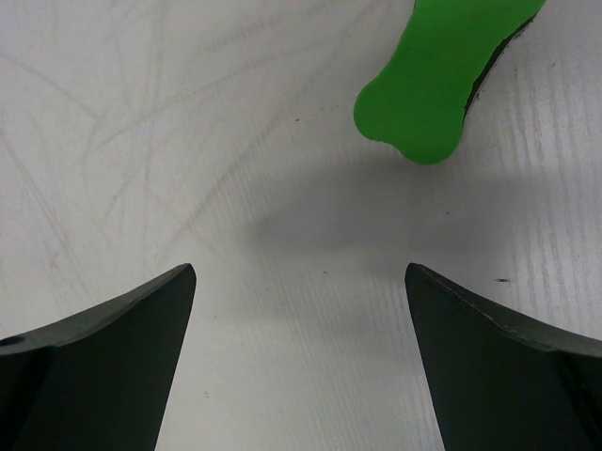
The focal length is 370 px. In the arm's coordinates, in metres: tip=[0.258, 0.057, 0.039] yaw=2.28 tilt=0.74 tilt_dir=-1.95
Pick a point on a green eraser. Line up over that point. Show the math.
Green eraser: pixel (412, 108)
Where the gripper would land: (324, 252)
Gap right in the image ~ 0.039 m
Gap up in the image ~ 0.064 m
Image right, in the arm's axes = (cos(yaw), sin(yaw)) = (cos(2.28), sin(2.28)) = (-0.651, 0.759)
Image up, in the arm's axes = (-sin(yaw), cos(yaw)) = (-0.759, -0.651)
Move = gap right * image right + gap up * image up = 0.039 * (-0.651, 0.759) + 0.064 * (-0.759, -0.651) = (-0.074, -0.012) m
Target = tip + move = (0.258, 0.057) + (-0.074, -0.012) = (0.184, 0.045) m
Distance to move = sqrt((-0.074)**2 + (-0.012)**2) = 0.075 m
Lined up to begin with (within 0.02 m)? 0.075 >= 0.02, so no
